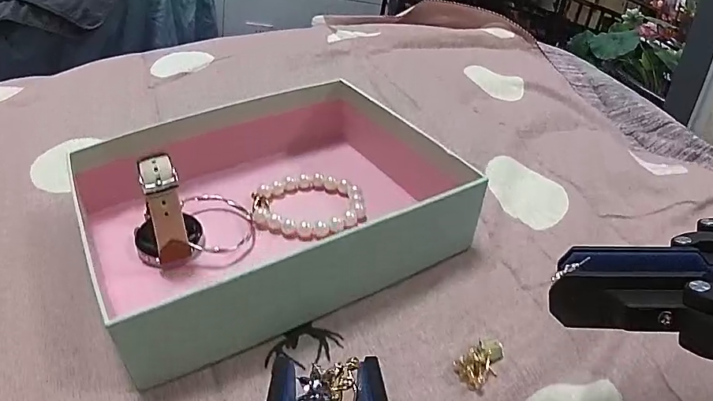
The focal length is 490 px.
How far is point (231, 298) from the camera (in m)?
0.193
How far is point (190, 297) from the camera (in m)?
0.181
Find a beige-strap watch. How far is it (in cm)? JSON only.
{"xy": [159, 183], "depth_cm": 22.8}
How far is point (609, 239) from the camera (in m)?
0.283
